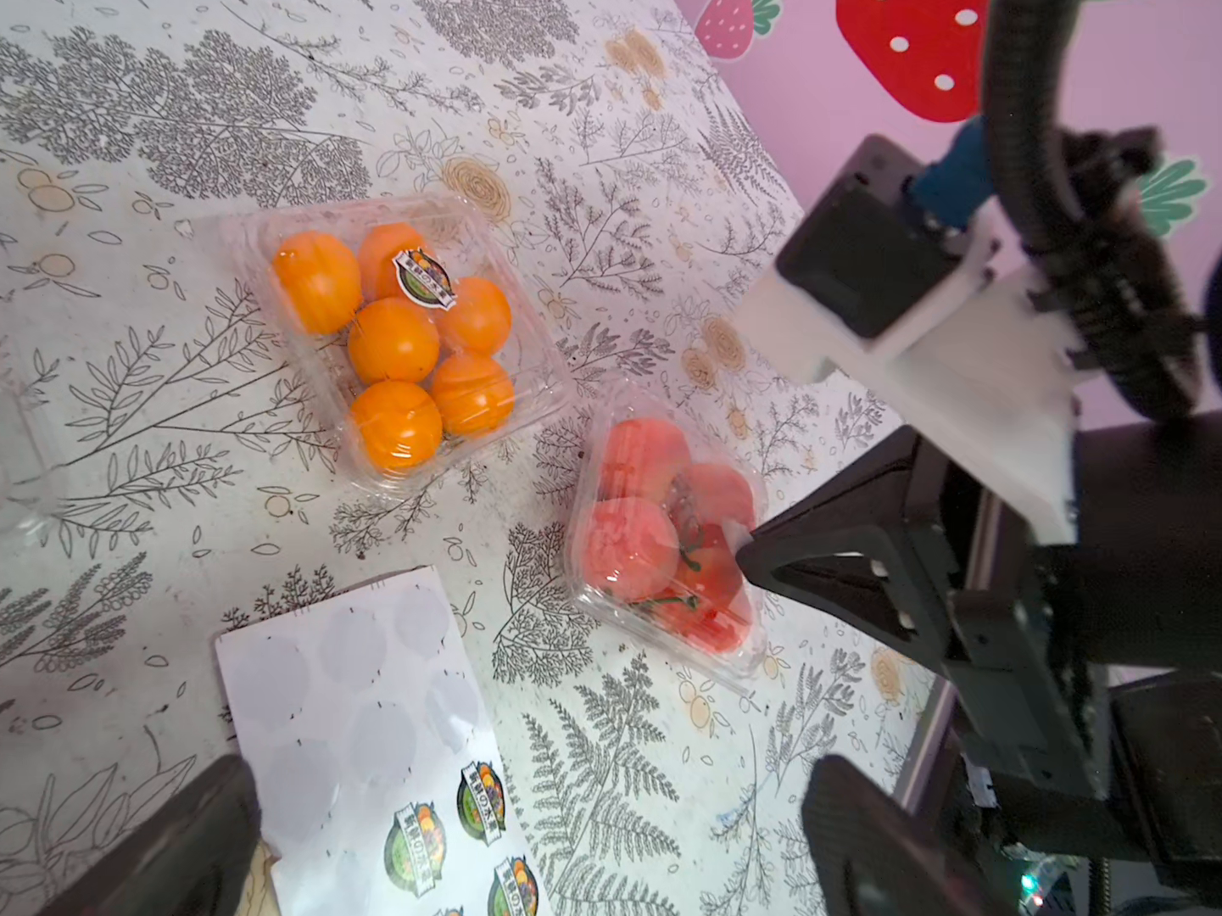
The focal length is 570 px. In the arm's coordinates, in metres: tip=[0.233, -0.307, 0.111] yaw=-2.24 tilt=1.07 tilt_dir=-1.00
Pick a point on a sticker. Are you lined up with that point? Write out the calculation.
Sticker: at (482, 810)
Going straight down, the gripper lands at: (369, 782)
Error right in the image ≈ 0.039 m
Error up in the image ≈ -0.007 m
Image right, in the arm's axes = (cos(yaw), sin(yaw)) = (cos(-2.24), sin(-2.24)) = (-0.620, -0.784)
Image up, in the arm's axes = (-sin(yaw), cos(yaw)) = (0.784, -0.620)
Move = error right × image right + error up × image up = 0.039 × (-0.620, -0.784) + (-0.007) × (0.784, -0.620) = (-0.030, -0.026) m
New position = tip + move = (0.233, -0.307) + (-0.030, -0.026) = (0.203, -0.333) m
Distance to move = √((-0.030)² + (-0.026)²) = 0.040 m
Lined up (within 0.02 m)? 0.040 ≥ 0.02, so no
